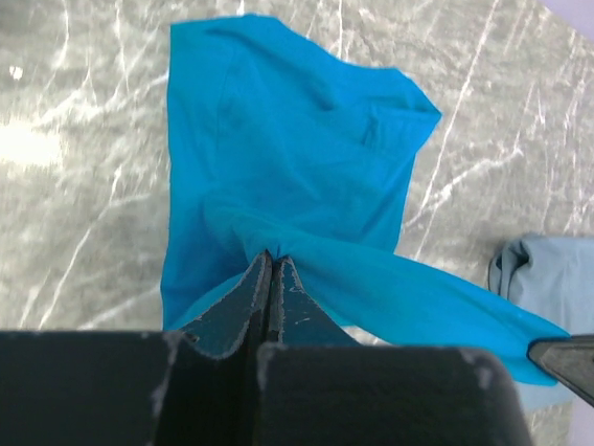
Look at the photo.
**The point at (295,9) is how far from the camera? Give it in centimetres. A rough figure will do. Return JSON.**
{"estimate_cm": 35}

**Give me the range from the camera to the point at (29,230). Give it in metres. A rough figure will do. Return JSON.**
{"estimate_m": 0.27}

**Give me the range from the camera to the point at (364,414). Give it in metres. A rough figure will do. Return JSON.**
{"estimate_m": 0.03}

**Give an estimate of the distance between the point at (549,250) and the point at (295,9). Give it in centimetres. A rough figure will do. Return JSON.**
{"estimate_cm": 42}

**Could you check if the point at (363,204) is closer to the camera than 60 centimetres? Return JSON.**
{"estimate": true}

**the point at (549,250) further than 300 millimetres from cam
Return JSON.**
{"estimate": true}

